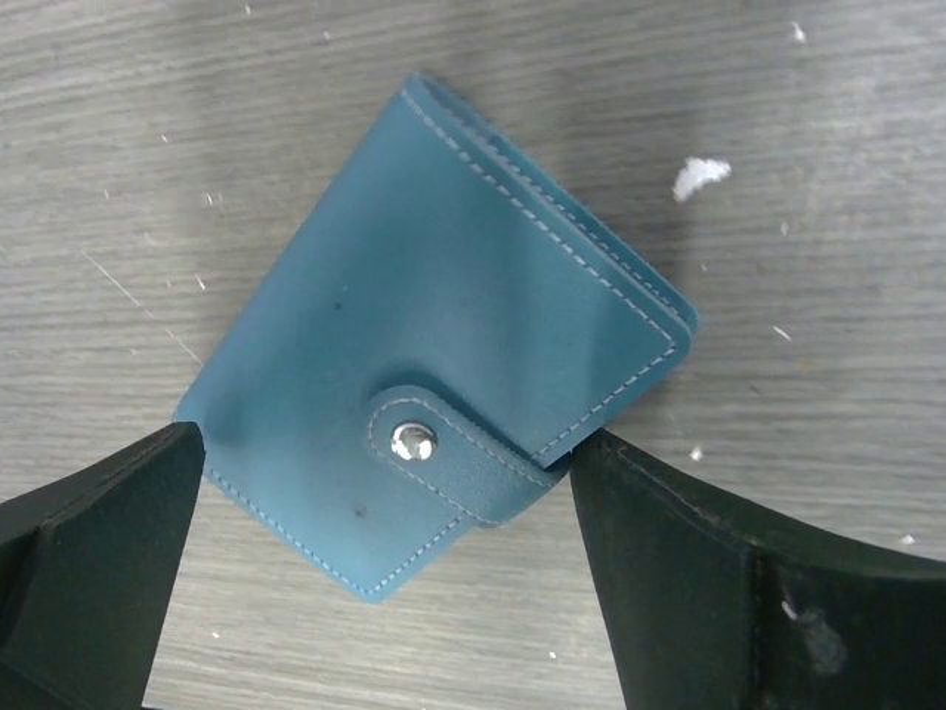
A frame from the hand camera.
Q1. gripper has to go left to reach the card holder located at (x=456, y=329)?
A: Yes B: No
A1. B: No

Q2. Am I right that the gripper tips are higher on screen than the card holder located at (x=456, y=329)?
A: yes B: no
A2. B: no

